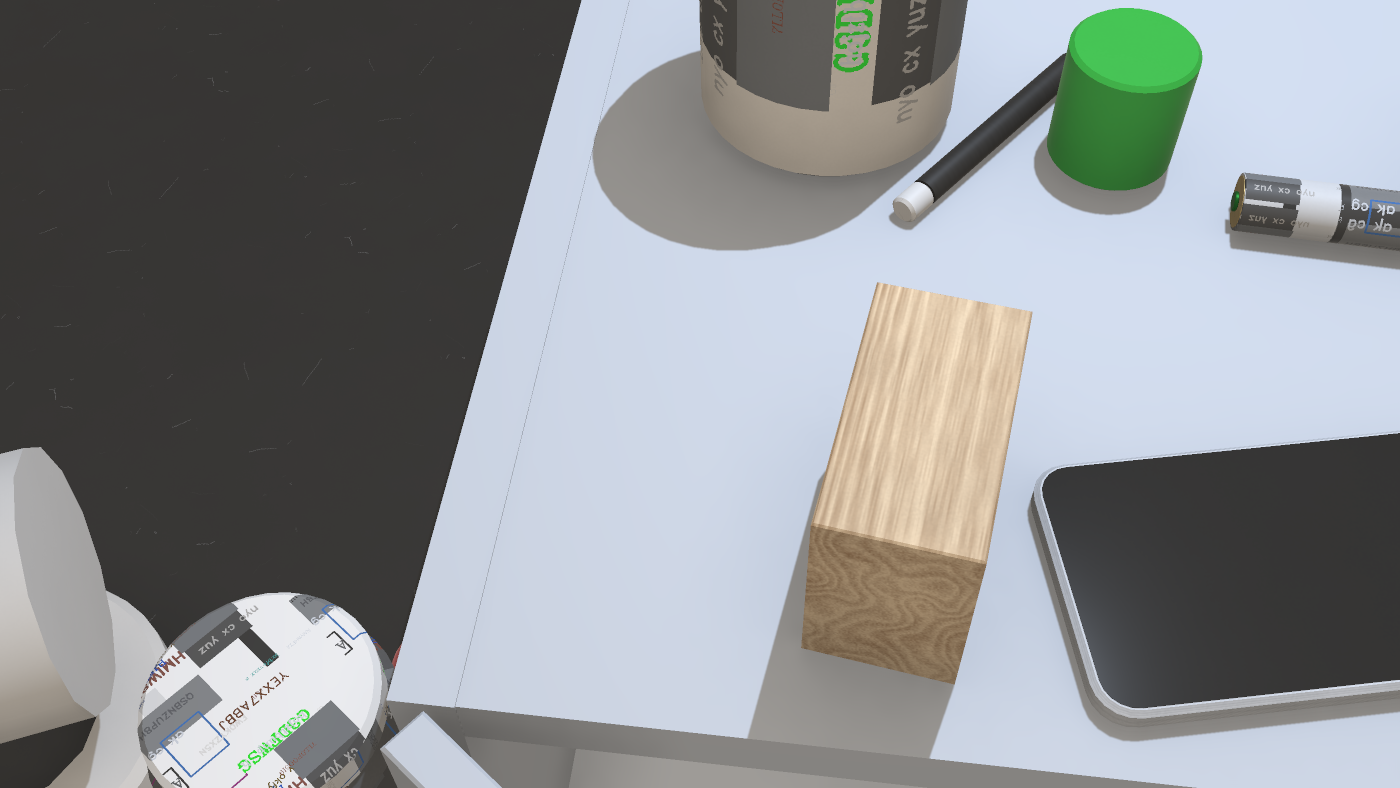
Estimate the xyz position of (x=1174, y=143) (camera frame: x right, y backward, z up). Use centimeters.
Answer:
(15.3, -46.6, 8.1)

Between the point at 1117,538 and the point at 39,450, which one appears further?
the point at 39,450

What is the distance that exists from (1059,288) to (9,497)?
0.34 meters

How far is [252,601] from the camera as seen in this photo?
0.46 metres

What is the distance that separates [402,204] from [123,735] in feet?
1.08

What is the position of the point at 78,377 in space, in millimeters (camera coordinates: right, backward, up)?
(-304, -710, 8)

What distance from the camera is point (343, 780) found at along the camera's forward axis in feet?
1.42

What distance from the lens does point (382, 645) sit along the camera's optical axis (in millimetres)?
617

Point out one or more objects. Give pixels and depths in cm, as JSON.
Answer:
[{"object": "pen", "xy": [979, 144], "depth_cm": 47.5}, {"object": "block", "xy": [914, 482], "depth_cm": 33.3}]

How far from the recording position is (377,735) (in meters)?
0.44

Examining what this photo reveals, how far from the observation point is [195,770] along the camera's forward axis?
1.401 ft

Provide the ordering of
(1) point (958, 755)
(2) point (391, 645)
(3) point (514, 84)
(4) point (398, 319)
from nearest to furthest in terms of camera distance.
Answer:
1. (1) point (958, 755)
2. (2) point (391, 645)
3. (4) point (398, 319)
4. (3) point (514, 84)

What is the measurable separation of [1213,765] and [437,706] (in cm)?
19.2

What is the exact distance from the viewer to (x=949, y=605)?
337 millimetres

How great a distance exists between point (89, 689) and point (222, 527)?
160 millimetres

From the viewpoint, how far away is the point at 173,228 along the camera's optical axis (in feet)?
2.53

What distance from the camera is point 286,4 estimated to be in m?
0.89

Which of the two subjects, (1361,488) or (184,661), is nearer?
(1361,488)
